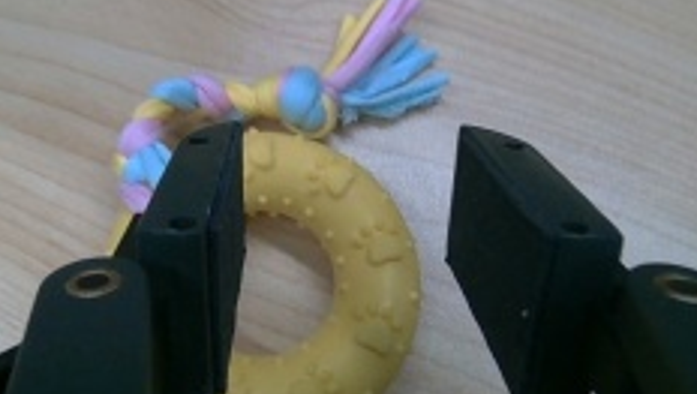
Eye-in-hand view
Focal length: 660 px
Prompt: How much distance lies between the point at (533,88) and the point at (593,22), point to point? Report lengths in inches. Round it. Don't use digits.
Response: one inch

Prompt: The point at (172,290) vs the point at (593,22): is the first one nearer the camera? Write 1 for yes and 0 for no.
Response: 1

Prompt: distance camera the pastel braided tassel at (383,67)
Report lengths in inches. Round it. Don't use digits.
Response: seven inches

